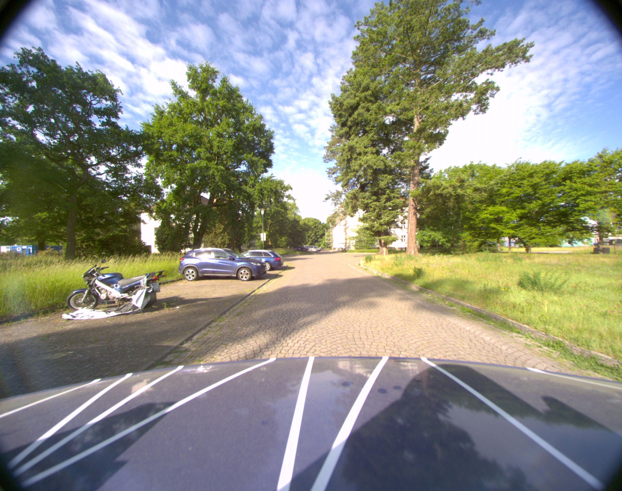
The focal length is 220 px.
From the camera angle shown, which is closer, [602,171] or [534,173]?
[602,171]

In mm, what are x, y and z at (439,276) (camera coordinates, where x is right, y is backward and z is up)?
(5234, -8943, -1173)

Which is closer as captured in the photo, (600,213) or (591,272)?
(591,272)

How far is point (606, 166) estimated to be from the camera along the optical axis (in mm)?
20155

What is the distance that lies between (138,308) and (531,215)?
37450 mm

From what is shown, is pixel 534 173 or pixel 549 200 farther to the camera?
pixel 534 173

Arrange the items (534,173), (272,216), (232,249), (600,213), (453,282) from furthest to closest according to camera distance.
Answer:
(272,216) > (232,249) > (534,173) > (600,213) > (453,282)

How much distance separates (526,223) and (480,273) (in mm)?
24707

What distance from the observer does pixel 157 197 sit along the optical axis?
1984cm

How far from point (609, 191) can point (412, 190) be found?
58.8 feet

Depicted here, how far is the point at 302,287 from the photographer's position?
9.17 m

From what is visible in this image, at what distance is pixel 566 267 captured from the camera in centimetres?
1130

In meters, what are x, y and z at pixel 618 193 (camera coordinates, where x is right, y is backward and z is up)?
(27.54, -19.63, 4.88)

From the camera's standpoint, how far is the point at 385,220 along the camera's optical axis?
20466mm

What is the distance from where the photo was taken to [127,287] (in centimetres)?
532

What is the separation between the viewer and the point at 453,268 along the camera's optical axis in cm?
1114

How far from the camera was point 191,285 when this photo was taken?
10.2m

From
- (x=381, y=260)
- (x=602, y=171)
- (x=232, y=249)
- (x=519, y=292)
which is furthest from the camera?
(x=232, y=249)

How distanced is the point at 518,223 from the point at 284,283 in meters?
31.2

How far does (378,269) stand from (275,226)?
5331 centimetres

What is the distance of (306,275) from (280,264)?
129 inches

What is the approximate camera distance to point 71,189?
56.7 feet

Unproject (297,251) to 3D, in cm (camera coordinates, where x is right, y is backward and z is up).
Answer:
(-317, -4845, -81)
